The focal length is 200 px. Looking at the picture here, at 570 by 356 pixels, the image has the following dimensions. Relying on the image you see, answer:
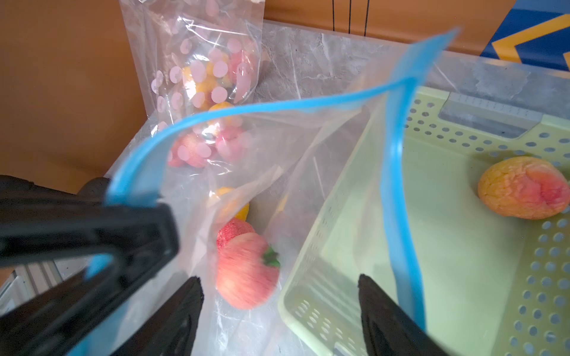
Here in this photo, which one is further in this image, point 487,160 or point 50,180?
point 50,180

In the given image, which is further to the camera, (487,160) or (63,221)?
(487,160)

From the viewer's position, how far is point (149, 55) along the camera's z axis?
1.194 feet

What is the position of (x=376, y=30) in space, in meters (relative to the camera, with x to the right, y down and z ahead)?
(0.200, -0.274, 0.409)

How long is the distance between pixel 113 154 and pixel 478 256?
724 mm

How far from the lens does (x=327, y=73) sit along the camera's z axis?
397mm

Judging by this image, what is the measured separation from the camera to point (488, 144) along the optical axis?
24.5 centimetres

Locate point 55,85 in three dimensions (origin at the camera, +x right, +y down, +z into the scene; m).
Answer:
(-0.433, -0.159, 0.388)

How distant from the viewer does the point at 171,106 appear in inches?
13.70

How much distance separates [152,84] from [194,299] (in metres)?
0.400

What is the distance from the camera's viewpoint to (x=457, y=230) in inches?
9.82

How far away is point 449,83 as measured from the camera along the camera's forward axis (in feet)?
1.057

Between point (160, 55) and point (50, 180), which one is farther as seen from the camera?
point (50, 180)

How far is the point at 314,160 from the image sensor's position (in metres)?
0.340

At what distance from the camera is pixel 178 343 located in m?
0.079

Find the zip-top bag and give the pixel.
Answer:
[278, 147]

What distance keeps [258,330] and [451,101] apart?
36.3 centimetres

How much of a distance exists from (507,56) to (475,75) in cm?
7.1

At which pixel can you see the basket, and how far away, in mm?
(494,147), 244 mm
